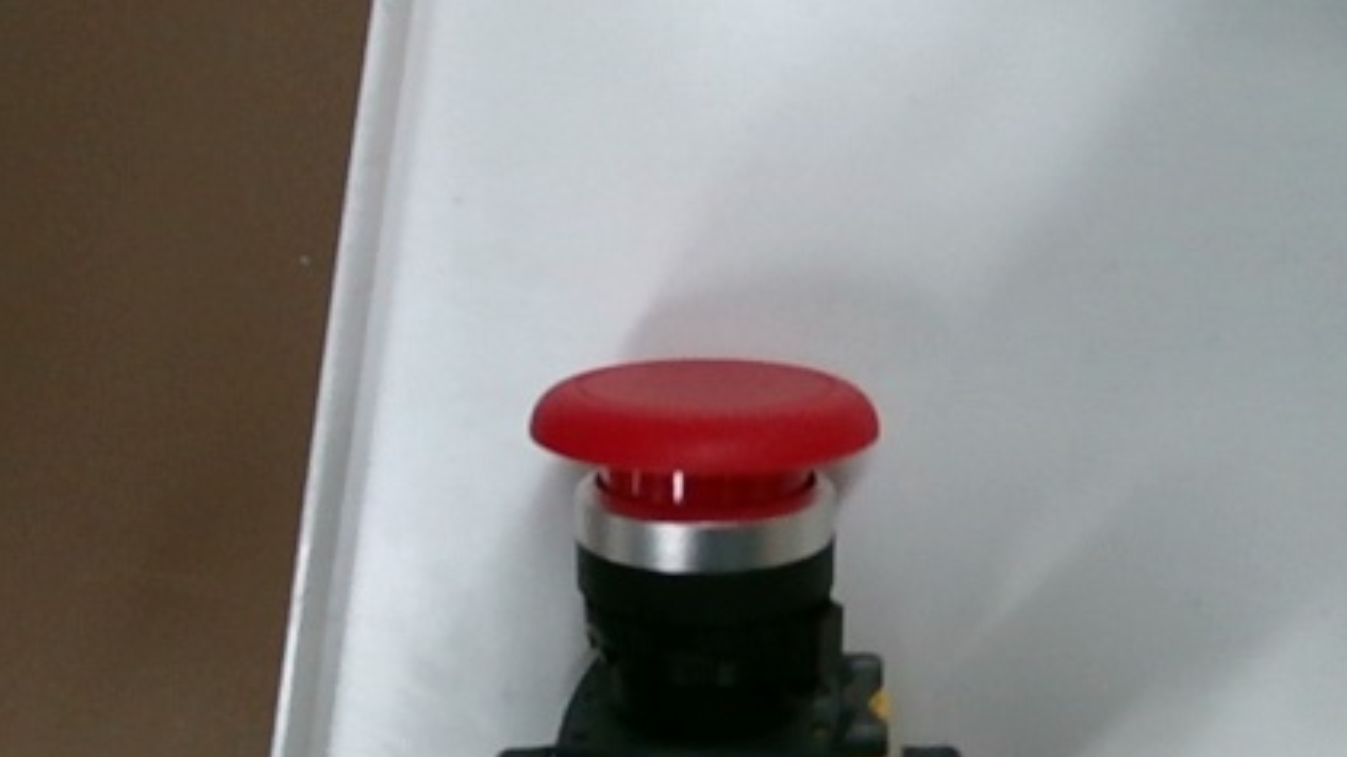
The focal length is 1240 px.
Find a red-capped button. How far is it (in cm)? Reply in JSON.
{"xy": [691, 435], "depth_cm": 13.3}
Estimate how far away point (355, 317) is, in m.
0.17
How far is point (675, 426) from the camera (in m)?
0.13
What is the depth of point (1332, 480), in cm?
17.0
